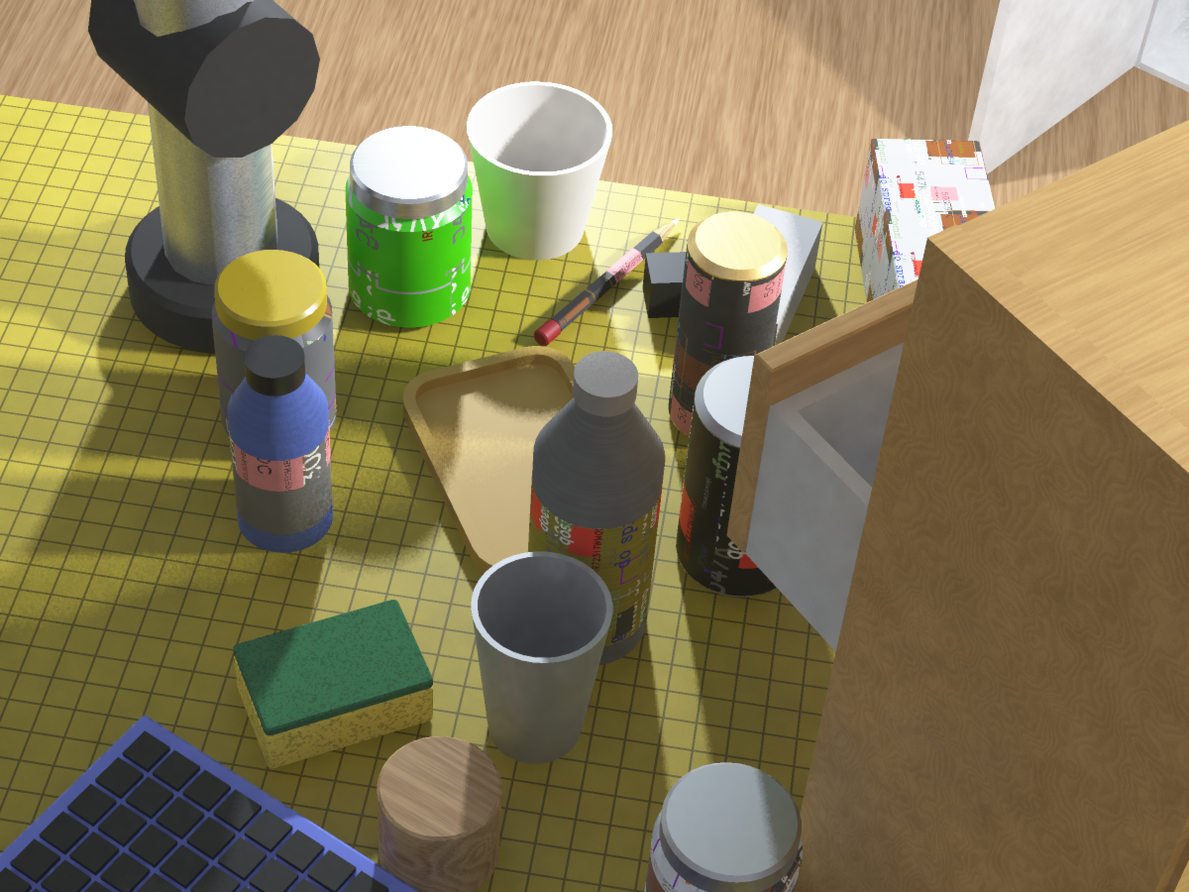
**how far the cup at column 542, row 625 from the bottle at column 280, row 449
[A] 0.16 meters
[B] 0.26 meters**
A

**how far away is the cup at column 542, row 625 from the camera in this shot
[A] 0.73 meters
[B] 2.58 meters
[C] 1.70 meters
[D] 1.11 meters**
D

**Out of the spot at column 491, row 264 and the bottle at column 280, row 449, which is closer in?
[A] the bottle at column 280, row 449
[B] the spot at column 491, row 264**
A

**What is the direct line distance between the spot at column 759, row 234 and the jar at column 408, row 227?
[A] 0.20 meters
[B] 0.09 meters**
A

